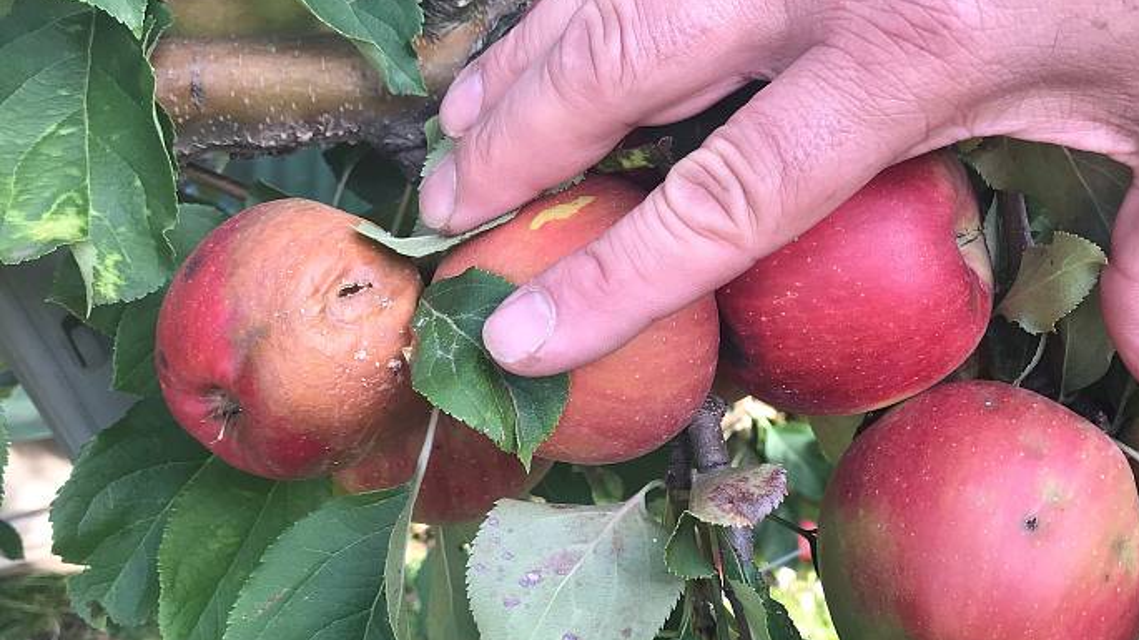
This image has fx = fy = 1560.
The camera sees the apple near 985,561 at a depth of 31.8 cm.
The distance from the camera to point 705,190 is 29.8 cm.
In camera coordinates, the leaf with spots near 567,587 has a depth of 32.6 cm.
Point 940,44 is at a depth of 29.0 cm.
